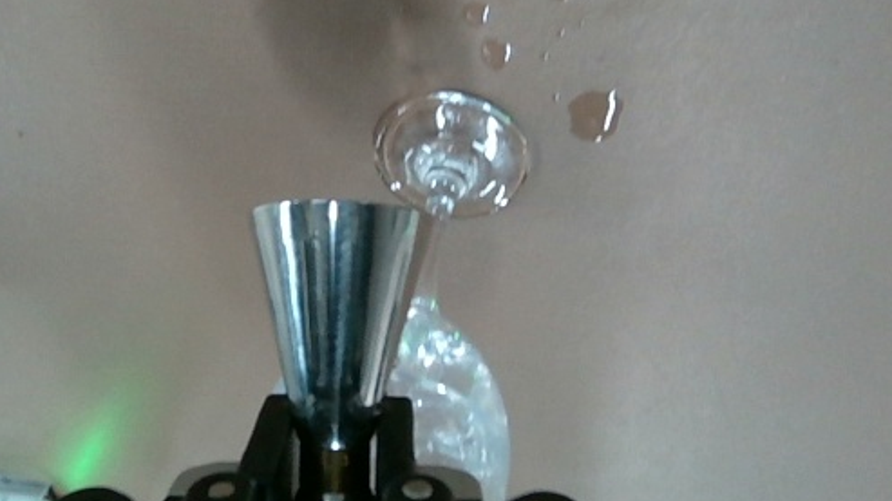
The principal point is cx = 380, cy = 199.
> What is the position of the small silver cone-shaped metal cup expressed in the camera frame? Axes: x right, y down, z forward. Answer in inches.
(-0.3, 0.5, 5.5)
> From the gripper camera's point of view, where exactly is the spill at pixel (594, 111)? Please answer with x, y, z in inches using the axes x right, y down, z forward.
(3.4, -1.4, 11.1)
